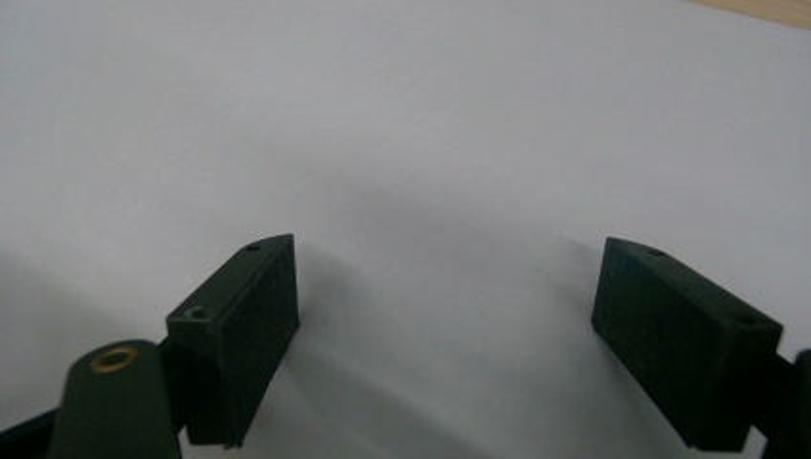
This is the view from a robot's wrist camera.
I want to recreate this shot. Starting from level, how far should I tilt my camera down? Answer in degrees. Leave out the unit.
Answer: 60
